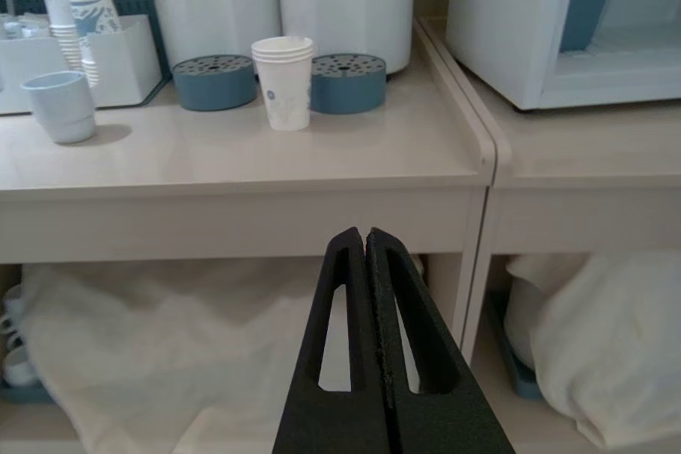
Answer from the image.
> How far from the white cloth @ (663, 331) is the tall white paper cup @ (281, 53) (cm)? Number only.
69.6
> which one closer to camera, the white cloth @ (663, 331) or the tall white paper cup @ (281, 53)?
tall white paper cup
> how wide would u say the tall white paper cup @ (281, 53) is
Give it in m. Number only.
0.060
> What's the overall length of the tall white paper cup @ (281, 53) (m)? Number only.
0.112
